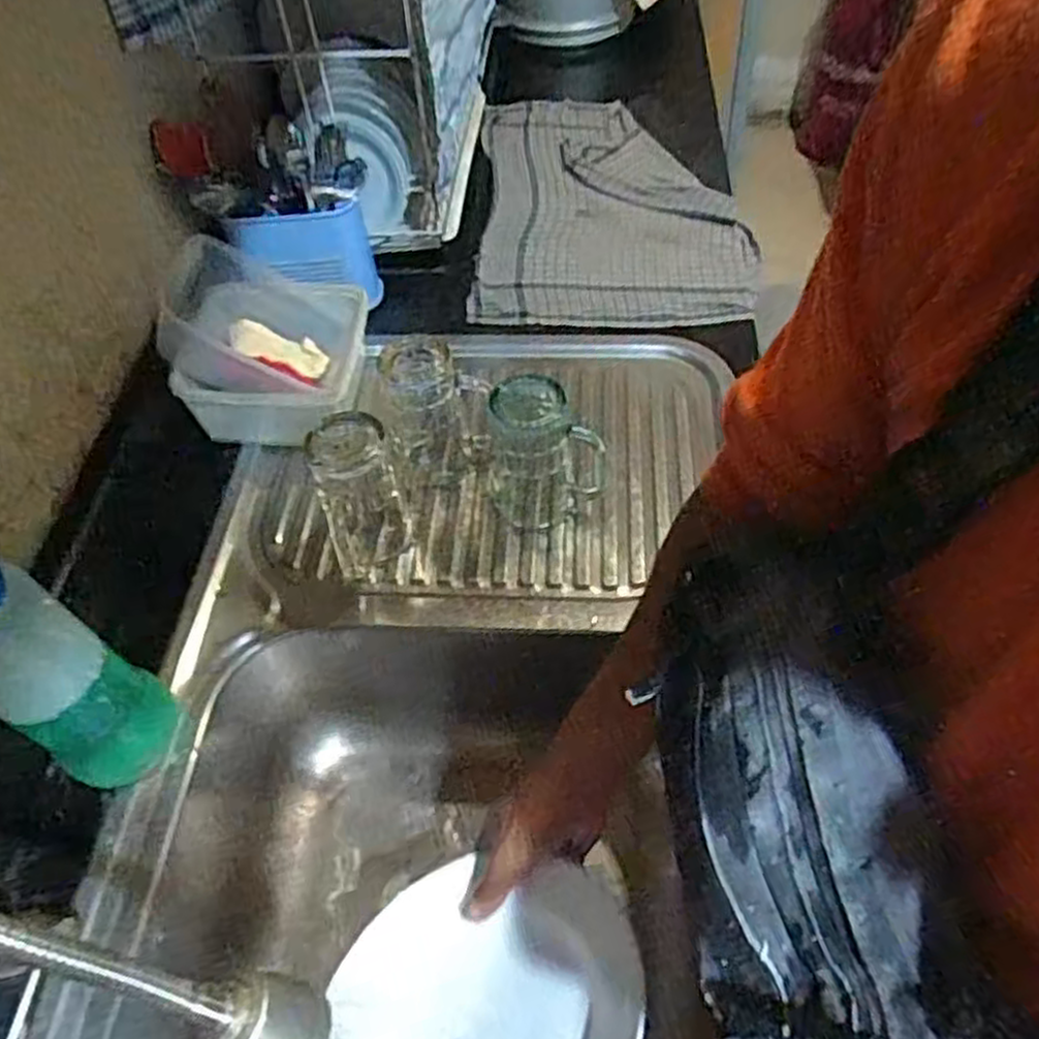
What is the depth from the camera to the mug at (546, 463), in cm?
70.0
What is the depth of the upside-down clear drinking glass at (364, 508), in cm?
68.1
